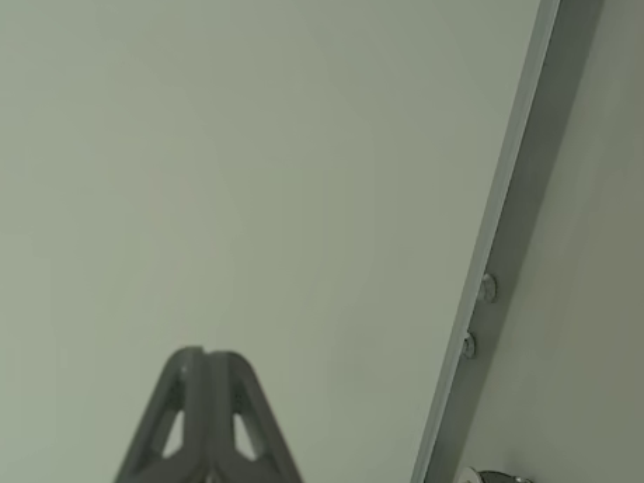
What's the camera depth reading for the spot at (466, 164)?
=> approx. 31.0 inches
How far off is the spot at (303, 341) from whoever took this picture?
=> approx. 32.9 inches
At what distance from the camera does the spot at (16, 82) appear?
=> approx. 24.3 inches
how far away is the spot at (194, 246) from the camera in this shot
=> approx. 29.2 inches
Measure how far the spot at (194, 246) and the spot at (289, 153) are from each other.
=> approx. 5.5 inches
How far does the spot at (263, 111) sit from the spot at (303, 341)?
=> approx. 11.2 inches
